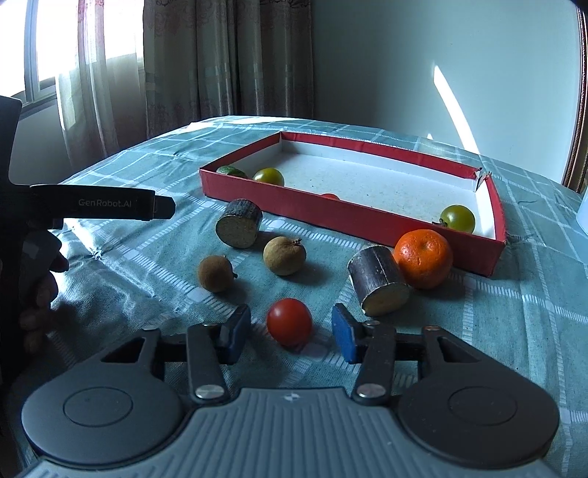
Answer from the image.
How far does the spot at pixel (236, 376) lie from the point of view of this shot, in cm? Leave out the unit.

13.4

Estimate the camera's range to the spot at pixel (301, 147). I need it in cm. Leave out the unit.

41.4

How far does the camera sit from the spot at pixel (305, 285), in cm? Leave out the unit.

19.5

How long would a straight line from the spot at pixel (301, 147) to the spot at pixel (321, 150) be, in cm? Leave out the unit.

3.2

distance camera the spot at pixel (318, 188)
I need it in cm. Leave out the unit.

31.5

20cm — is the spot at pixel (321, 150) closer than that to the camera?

no

